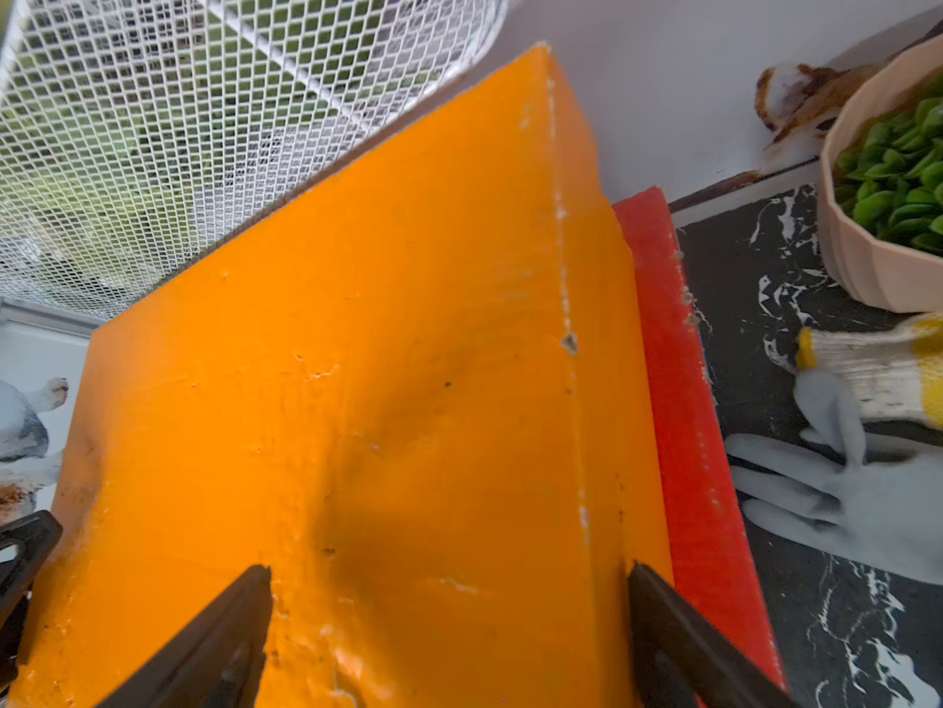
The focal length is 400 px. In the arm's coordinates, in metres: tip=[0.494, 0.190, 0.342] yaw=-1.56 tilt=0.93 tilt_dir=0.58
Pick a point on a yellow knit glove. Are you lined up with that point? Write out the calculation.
Yellow knit glove: pixel (912, 387)
Where the gripper would land if lowered vertically: (453, 584)
Error right in the image ≈ 0.159 m
Error up in the image ≈ 0.082 m
Image right, in the arm's axes = (cos(yaw), sin(yaw)) = (cos(-1.56), sin(-1.56)) = (0.011, -1.000)
Image up, in the arm's axes = (-sin(yaw), cos(yaw)) = (1.000, 0.011)
Move = error right * image right + error up * image up = 0.159 * (0.011, -1.000) + 0.082 * (1.000, 0.011) = (0.084, -0.158) m
New position = tip + move = (0.494, 0.190) + (0.084, -0.158) = (0.578, 0.032) m
Distance to move = sqrt(0.084^2 + (-0.158)^2) = 0.179 m
Lined up (within 0.02 m)? 0.179 >= 0.02, so no
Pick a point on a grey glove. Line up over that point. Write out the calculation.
Grey glove: pixel (904, 497)
Where the gripper would land if lowered vertically: (453, 584)
Error right in the image ≈ 0.137 m
Error up in the image ≈ 0.016 m
Image right, in the arm's axes = (cos(yaw), sin(yaw)) = (cos(-1.56), sin(-1.56)) = (0.011, -1.000)
Image up, in the arm's axes = (-sin(yaw), cos(yaw)) = (1.000, 0.011)
Move = error right * image right + error up * image up = 0.137 * (0.011, -1.000) + 0.016 * (1.000, 0.011) = (0.018, -0.137) m
New position = tip + move = (0.494, 0.190) + (0.018, -0.137) = (0.512, 0.053) m
Distance to move = sqrt(0.018^2 + (-0.137)^2) = 0.138 m
Lined up before moving (within 0.02 m)? 0.138 >= 0.02, so no
